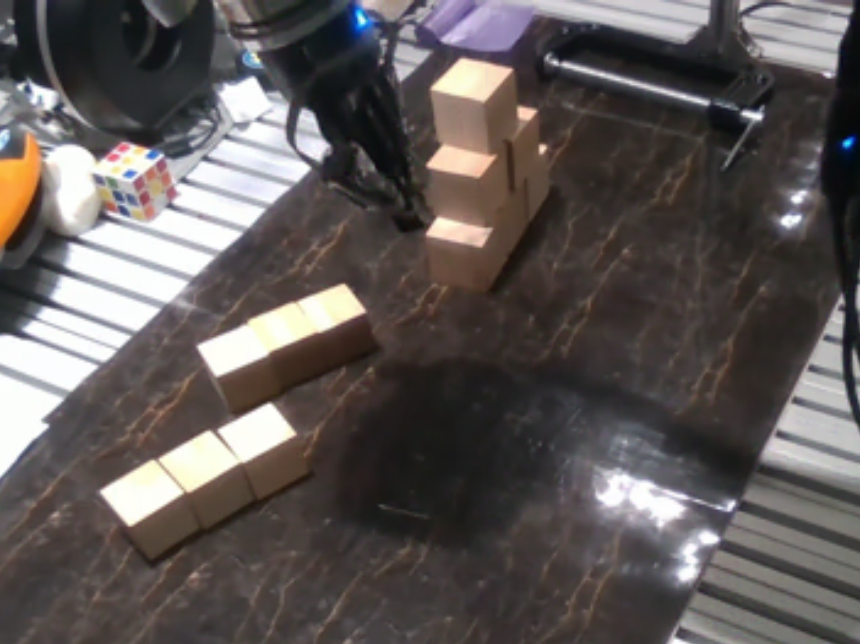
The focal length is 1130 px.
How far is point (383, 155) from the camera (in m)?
0.773
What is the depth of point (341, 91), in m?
0.722
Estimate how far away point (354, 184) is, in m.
0.749
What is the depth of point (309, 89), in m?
0.718
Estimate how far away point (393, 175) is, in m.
0.789
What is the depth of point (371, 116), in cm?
75.3
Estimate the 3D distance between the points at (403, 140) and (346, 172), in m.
0.095
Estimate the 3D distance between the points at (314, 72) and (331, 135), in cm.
4.4
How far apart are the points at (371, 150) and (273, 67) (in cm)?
8.6
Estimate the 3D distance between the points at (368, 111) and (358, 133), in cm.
1.6
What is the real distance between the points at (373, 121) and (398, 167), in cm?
6.0
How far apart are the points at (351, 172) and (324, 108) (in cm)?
4.3
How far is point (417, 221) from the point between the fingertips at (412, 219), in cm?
1.6
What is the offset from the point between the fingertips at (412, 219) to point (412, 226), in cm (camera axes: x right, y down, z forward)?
0.2, 0.9, -1.7
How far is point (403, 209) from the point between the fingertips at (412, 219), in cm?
2.9
